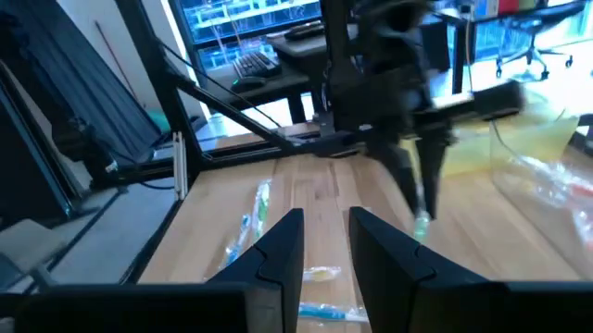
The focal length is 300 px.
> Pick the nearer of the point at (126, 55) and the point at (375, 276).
The point at (375, 276)
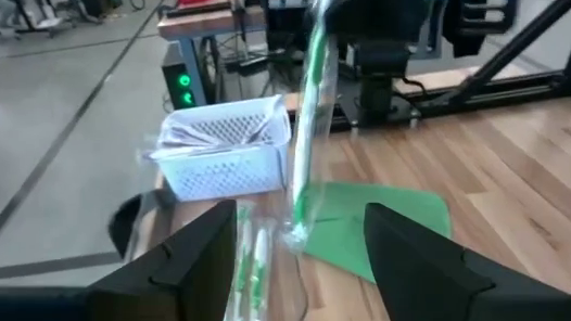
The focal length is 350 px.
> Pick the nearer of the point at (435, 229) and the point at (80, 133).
The point at (435, 229)
